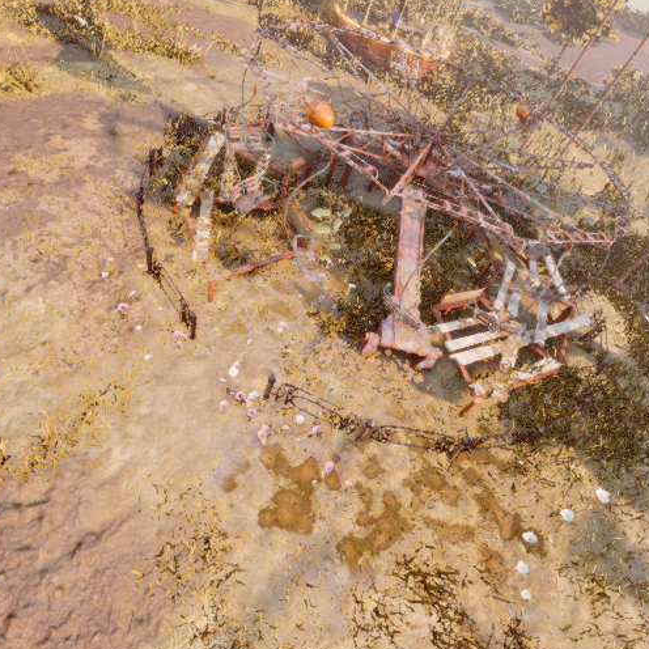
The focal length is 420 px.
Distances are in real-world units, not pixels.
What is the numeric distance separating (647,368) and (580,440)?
579cm

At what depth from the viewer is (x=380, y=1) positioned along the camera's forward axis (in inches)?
1296

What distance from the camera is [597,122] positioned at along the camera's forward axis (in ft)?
88.5

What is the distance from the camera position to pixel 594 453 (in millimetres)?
9206

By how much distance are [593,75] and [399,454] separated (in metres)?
41.8

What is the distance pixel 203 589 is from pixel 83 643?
152 cm

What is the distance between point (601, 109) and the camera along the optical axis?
27450 millimetres

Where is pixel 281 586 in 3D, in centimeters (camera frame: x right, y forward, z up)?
(-62, 631, -392)

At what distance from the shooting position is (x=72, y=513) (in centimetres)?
621

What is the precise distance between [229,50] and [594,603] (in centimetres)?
2348

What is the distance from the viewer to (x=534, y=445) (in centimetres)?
913

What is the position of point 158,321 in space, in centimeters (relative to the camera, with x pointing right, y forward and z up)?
(-337, 872, 7)

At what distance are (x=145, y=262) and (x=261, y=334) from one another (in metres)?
3.13

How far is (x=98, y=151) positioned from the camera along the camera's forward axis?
11.8 metres

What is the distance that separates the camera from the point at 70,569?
232 inches

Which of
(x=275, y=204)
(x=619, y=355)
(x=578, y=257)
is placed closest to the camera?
(x=275, y=204)

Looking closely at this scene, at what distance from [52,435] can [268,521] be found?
3666mm

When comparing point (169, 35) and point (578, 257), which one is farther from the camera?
point (169, 35)

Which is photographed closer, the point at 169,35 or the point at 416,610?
the point at 416,610

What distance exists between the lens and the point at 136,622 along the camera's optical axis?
5.85m

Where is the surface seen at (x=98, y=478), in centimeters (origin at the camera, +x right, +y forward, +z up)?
(-343, 657, -235)

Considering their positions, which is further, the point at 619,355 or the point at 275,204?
the point at 619,355

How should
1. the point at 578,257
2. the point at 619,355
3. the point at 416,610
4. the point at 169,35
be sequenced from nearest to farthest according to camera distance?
the point at 416,610
the point at 619,355
the point at 578,257
the point at 169,35
